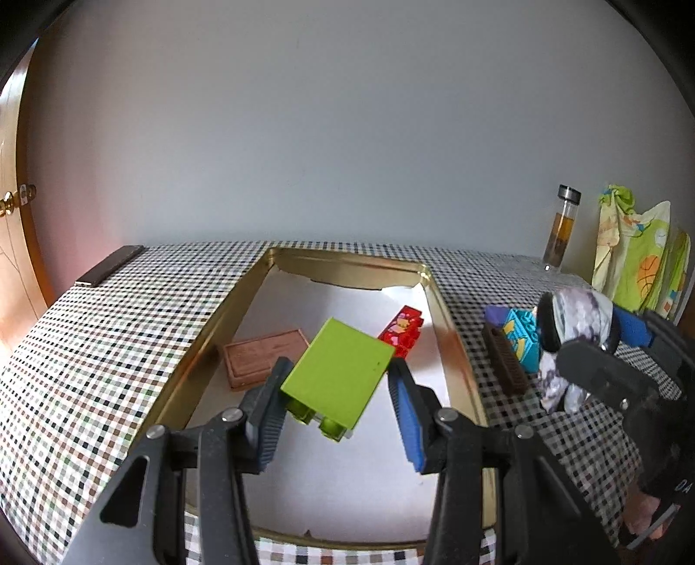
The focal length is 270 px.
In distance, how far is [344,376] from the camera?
9.4 centimetres

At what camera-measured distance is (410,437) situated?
77 mm

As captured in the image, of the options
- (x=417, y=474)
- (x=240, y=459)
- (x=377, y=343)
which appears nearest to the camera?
(x=240, y=459)

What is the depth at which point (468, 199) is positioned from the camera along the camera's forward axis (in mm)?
447

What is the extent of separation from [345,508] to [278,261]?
25.7 cm

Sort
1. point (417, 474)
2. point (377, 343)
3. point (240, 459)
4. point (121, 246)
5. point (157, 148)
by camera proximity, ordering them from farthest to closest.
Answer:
point (121, 246)
point (157, 148)
point (417, 474)
point (377, 343)
point (240, 459)

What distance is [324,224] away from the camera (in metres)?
0.46

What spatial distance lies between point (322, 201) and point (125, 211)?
410 millimetres

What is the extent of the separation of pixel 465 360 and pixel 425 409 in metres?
0.10

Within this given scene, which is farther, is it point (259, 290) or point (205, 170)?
point (205, 170)

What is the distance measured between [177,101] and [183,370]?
18.14 inches

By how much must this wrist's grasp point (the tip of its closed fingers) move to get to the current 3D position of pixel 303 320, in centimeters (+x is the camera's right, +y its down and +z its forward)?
(-3.5, -1.2, 12.2)

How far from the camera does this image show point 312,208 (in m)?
0.44

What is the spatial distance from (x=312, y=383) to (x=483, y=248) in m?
0.54

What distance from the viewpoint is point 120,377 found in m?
0.17

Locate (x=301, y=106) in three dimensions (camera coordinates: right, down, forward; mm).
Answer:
(-63, -307, 347)

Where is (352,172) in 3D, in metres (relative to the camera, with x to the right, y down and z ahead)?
(0.021, -0.210, 0.416)

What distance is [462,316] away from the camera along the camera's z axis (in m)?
0.29

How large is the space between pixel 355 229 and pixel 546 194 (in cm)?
45.9

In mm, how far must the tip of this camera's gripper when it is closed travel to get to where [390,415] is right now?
71

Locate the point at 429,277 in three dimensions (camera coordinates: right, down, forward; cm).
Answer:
(9.5, -1.9, 27.0)

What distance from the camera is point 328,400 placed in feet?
0.29

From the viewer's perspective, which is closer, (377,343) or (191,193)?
(377,343)

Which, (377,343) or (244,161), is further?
(244,161)

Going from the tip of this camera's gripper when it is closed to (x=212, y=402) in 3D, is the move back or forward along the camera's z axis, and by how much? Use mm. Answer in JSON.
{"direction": "forward", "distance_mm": 29}

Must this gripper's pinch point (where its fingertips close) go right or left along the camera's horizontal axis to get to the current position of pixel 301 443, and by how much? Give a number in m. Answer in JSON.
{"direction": "left", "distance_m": 0.024}

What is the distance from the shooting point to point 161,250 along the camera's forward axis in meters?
0.40
